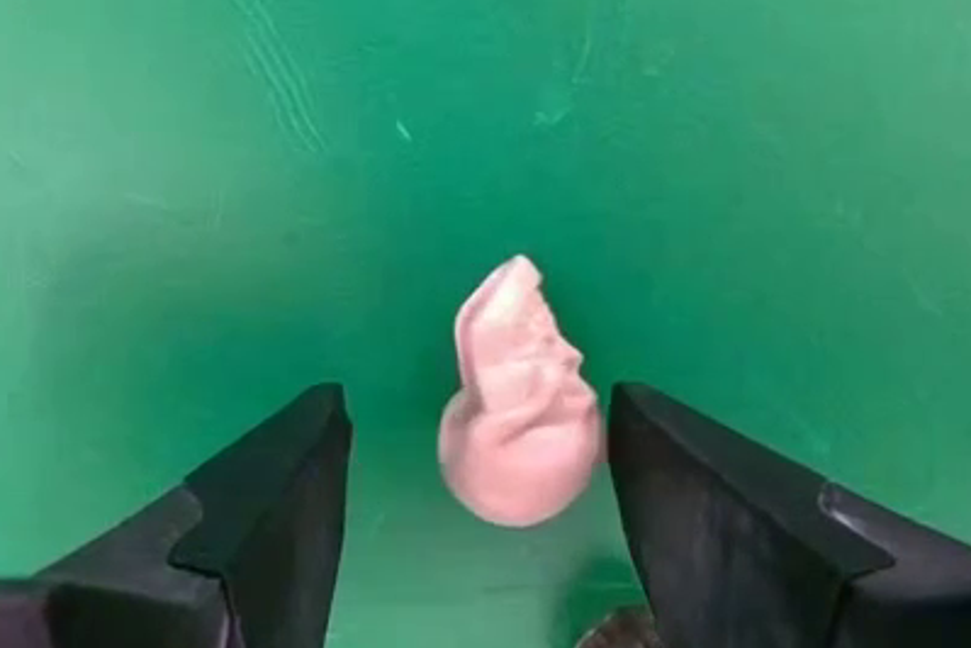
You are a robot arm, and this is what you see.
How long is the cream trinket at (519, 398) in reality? 3.1 centimeters.
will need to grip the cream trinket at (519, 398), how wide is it 2.2 centimeters.
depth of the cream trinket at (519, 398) 10.6 centimeters.
